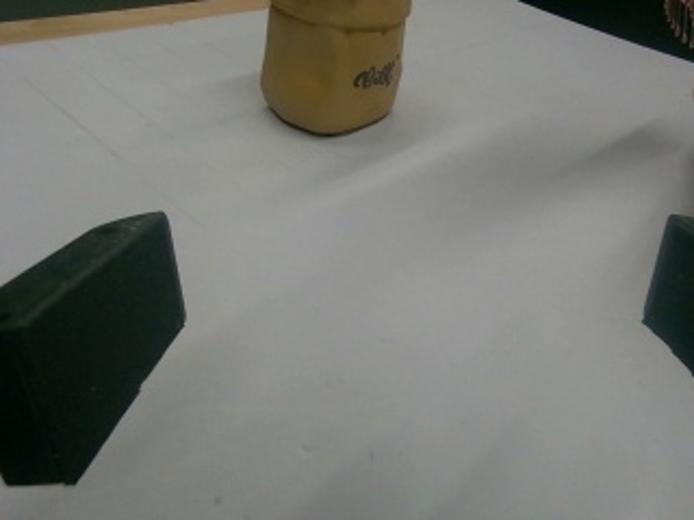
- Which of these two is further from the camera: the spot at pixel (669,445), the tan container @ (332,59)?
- The tan container @ (332,59).
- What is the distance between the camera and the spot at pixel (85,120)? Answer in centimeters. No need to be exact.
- 26cm.
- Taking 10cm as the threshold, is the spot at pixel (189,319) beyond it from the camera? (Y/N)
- Y.
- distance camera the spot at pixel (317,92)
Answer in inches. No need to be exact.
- 10in.
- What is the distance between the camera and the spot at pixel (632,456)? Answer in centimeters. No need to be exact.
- 14cm.
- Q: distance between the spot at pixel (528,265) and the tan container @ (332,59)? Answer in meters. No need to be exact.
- 0.14m.
